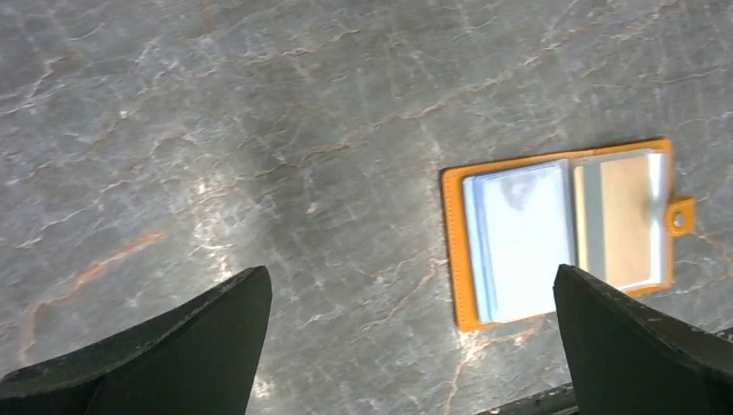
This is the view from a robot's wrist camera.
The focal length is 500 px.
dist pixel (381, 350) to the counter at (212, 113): 16.8 centimeters.
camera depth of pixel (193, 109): 27.1 centimeters.
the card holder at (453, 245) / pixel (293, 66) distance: 13.7 centimeters.
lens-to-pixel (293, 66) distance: 27.5 centimeters.
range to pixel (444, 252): 30.3 centimeters.
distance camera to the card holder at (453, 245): 29.8 centimeters.
